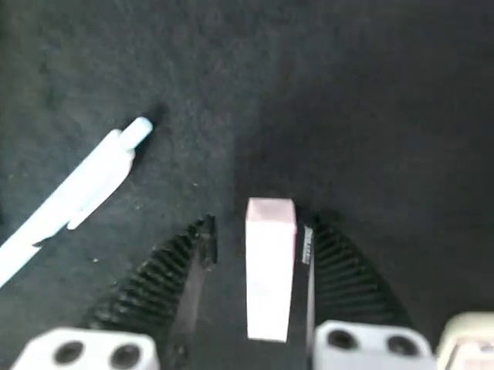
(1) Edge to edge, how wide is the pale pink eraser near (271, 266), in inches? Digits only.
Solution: 0.6
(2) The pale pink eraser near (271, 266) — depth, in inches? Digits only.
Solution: 4.9
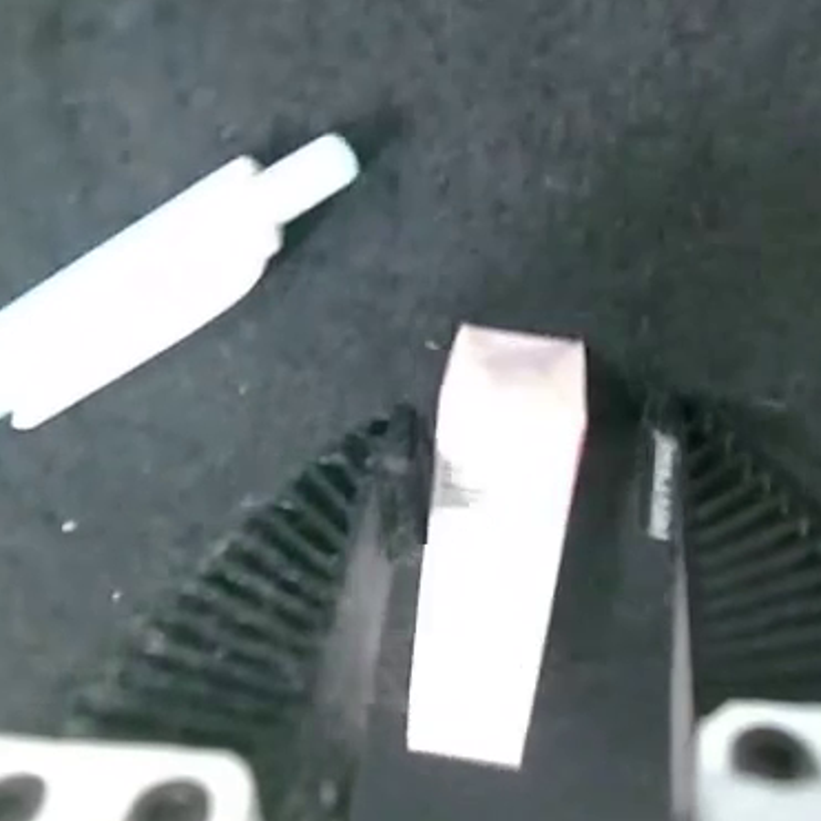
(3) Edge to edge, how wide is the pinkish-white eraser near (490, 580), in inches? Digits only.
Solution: 0.7
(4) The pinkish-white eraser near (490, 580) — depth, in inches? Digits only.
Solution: 5.1
